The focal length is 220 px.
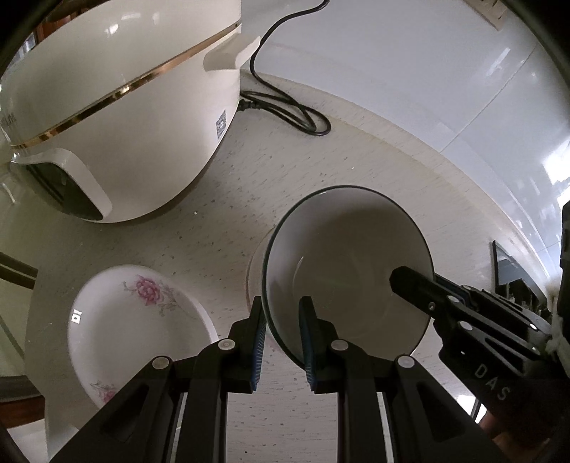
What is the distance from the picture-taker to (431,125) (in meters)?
0.241

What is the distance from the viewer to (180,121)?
0.113 meters

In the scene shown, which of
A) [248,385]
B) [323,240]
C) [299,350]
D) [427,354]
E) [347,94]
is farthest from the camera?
[347,94]

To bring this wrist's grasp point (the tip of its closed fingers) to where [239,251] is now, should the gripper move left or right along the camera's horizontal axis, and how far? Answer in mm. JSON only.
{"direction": "left", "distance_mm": 37}

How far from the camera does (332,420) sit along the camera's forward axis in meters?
0.156

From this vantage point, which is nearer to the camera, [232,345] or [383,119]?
[232,345]

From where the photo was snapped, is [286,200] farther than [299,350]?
Yes

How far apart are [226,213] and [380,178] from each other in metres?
0.202

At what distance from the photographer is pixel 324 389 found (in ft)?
0.215

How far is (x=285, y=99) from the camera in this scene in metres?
0.266

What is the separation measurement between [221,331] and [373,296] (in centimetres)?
12.5

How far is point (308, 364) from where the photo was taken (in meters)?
0.076

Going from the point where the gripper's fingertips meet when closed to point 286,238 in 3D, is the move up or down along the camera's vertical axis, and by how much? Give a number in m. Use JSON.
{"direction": "up", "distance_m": 0.037}

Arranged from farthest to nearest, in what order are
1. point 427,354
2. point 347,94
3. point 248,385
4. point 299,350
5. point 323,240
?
1. point 347,94
2. point 427,354
3. point 323,240
4. point 299,350
5. point 248,385

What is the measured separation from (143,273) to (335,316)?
141mm

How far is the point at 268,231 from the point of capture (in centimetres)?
20.7

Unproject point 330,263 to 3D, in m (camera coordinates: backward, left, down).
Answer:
(-0.143, -0.032, 0.014)

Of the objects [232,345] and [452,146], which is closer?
[232,345]

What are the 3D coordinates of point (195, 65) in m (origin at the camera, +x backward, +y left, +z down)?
(-0.090, 0.050, -0.103)

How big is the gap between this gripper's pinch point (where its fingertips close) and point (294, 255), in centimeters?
2.8

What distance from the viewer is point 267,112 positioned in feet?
0.867

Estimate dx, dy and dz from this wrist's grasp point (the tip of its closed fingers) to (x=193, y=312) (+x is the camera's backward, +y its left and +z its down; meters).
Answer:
(-0.015, 0.064, 0.017)

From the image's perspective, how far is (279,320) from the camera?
107 mm

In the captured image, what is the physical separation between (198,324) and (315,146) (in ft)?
0.774

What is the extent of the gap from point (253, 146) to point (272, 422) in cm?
28.9

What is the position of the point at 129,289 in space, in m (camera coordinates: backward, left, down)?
(-0.141, 0.121, 0.038)

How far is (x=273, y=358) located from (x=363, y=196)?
14.7 centimetres
